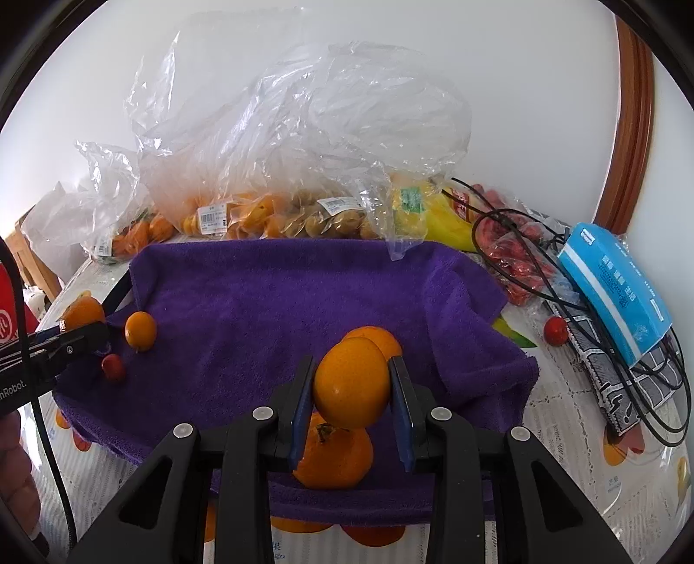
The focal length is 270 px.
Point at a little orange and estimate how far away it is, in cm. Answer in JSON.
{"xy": [352, 380], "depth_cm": 9.3}
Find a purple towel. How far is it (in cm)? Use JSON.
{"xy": [237, 310], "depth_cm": 21.9}
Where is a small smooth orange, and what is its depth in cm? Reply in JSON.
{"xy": [141, 326], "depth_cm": 17.0}
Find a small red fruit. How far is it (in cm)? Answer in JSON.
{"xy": [555, 332], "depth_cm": 18.7}
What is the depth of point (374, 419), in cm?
9.4
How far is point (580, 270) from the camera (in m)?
0.21
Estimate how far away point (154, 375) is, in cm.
16.4
